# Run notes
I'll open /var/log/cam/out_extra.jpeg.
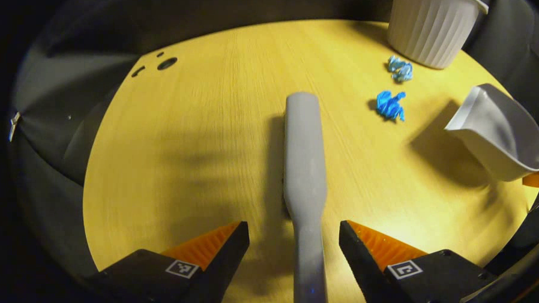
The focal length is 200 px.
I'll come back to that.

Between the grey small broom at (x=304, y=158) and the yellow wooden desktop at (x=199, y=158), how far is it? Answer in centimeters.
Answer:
12.8 cm.
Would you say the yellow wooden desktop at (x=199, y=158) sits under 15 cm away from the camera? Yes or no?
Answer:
No.
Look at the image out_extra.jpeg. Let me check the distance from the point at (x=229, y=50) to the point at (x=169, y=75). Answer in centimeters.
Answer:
13.5 cm.
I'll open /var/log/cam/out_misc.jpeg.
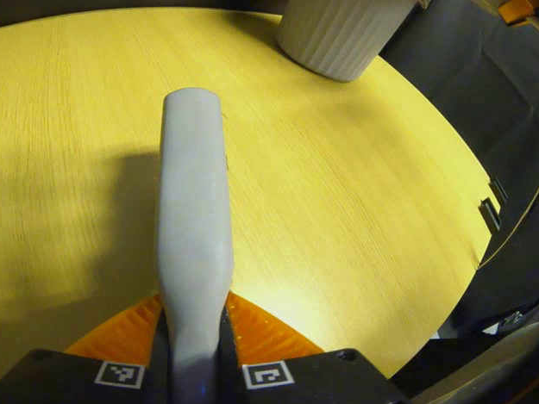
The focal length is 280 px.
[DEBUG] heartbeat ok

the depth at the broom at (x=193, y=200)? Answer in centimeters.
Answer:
10.9 cm.
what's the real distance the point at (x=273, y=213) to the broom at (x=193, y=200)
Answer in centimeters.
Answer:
12.2 cm.
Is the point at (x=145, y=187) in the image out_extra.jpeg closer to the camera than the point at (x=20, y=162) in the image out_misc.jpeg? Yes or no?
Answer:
No.
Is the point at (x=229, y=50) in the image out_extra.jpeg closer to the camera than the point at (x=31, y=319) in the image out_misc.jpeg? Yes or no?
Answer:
No.
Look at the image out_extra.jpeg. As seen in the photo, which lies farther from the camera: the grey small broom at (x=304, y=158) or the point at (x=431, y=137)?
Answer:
The point at (x=431, y=137).
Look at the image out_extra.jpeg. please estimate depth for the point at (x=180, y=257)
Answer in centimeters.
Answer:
8.8 cm.
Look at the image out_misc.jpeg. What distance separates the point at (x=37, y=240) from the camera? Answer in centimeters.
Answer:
13.7 cm.
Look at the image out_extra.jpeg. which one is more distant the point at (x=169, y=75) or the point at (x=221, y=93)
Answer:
The point at (x=169, y=75).
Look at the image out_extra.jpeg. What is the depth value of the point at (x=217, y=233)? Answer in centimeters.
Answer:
12.5 cm.
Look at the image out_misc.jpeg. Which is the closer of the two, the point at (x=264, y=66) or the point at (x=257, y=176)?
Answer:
The point at (x=257, y=176).
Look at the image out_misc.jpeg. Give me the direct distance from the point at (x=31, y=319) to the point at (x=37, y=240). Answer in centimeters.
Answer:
6.5 cm.
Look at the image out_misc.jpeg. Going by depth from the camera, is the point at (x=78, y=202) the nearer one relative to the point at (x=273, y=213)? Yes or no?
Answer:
Yes.
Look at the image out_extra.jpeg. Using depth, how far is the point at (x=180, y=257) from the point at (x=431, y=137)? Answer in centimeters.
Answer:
31.1 cm.
